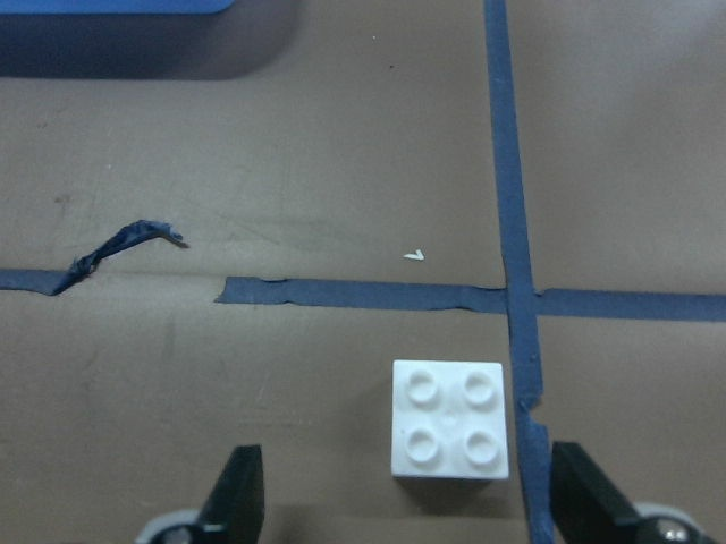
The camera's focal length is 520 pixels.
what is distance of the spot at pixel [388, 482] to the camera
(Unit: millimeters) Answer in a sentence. The camera is separated from the spot at pixel [388, 482] by 160 mm.
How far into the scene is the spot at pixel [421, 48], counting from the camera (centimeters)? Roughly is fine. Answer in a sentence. In camera coordinates, the spot at pixel [421, 48] has a depth of 23 cm.
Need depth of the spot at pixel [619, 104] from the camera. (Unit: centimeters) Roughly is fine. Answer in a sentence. The estimated depth of the spot at pixel [619, 104] from the camera is 22 cm.
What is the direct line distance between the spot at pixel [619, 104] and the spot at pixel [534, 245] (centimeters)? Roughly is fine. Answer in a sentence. The 3D distance between the spot at pixel [619, 104] and the spot at pixel [534, 245] comes to 8 cm.
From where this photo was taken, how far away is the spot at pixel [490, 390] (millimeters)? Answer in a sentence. Along the camera's viewing axis, the spot at pixel [490, 390] is 147 mm out.
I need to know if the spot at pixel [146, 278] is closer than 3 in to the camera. No
